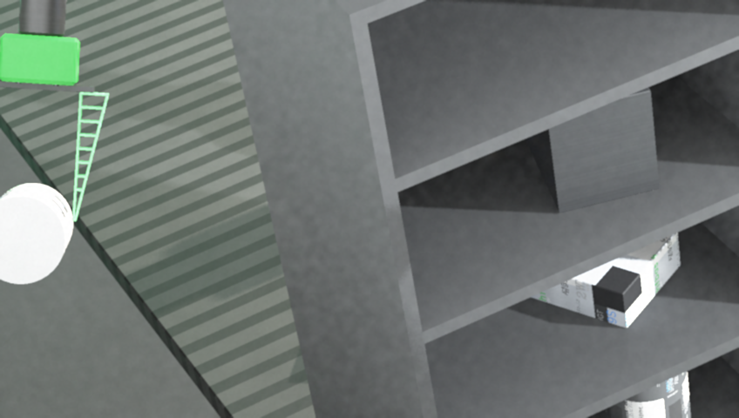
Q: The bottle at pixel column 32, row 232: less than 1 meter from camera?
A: nope
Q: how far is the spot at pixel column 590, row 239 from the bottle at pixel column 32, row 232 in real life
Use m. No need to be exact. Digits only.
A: 0.5
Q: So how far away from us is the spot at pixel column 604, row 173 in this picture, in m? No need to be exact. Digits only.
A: 1.8
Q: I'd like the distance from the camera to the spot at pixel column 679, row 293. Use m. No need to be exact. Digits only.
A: 1.9
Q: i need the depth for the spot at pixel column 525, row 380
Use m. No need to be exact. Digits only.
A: 1.9
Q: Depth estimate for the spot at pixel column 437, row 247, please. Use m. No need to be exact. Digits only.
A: 1.8
